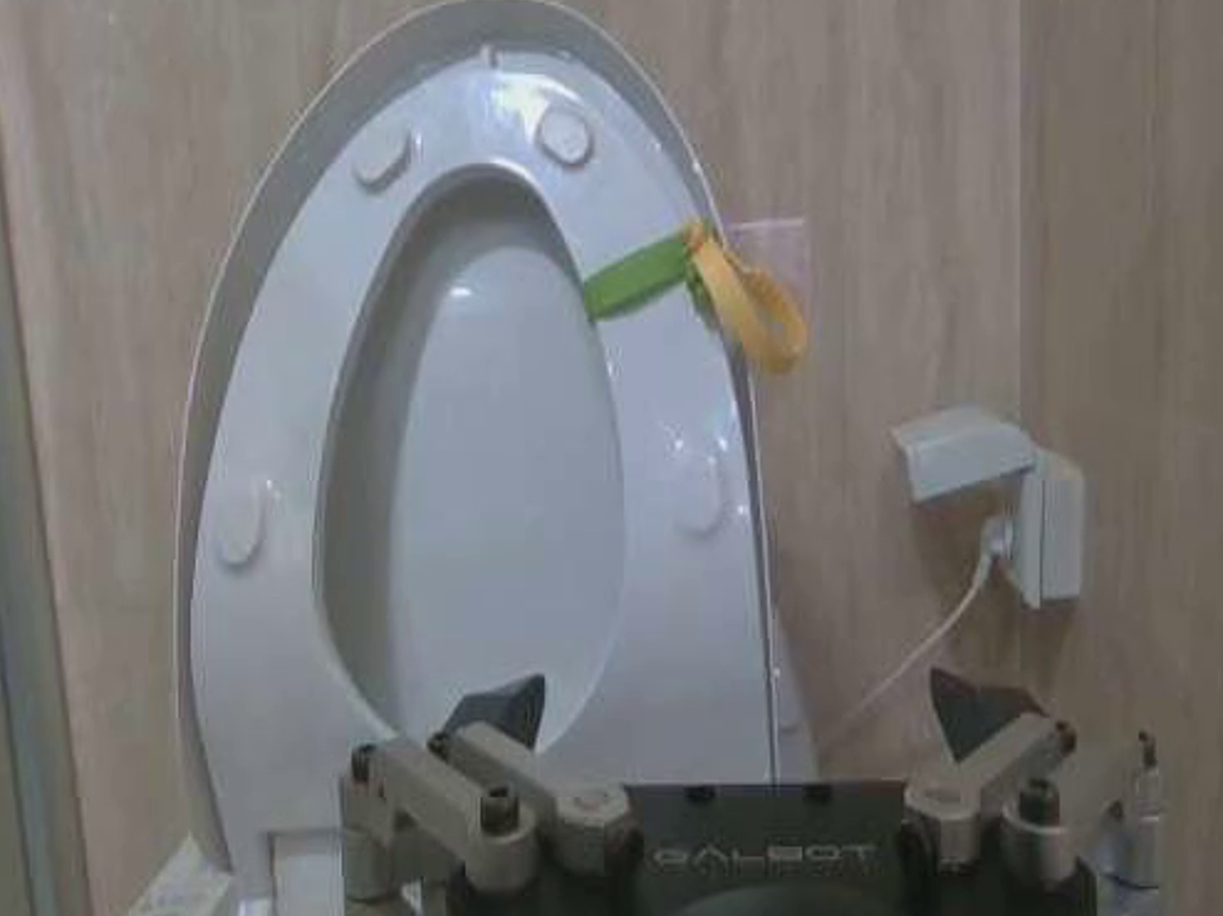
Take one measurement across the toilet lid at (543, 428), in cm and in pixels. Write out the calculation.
True size ≈ 36.6 cm
Endpoints: (182, 462), (749, 410)
Apparent size = √((749 - 182)² + (462 - 410)²) = 569 px
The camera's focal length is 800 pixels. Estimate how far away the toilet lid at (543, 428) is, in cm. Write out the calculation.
Distance = focal length × true size / apparent size = 800 × 36.6 / 569 = 51.5 cm
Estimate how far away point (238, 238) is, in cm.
54.3
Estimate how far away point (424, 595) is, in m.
0.547
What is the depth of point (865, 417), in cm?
81.1
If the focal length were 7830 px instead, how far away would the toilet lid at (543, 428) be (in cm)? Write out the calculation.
Distance = focal length × true size / apparent size = 7830 × 36.6 / 569 = 503.7 cm
